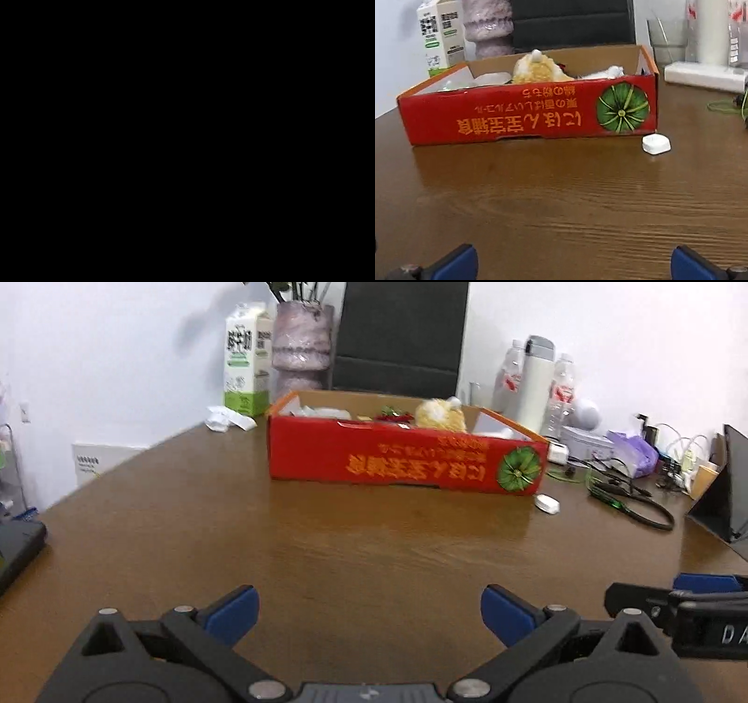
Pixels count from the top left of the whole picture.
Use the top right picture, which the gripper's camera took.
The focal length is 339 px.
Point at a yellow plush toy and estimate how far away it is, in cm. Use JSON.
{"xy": [536, 69], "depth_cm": 35.7}
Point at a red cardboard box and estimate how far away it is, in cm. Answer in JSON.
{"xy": [530, 117], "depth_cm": 37.7}
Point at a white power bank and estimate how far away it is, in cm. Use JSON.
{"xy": [707, 75], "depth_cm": 51.3}
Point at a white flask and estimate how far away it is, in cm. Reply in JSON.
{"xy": [712, 15], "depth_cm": 52.7}
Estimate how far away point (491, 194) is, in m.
0.30
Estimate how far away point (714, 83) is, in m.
0.51
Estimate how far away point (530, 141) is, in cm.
39.1
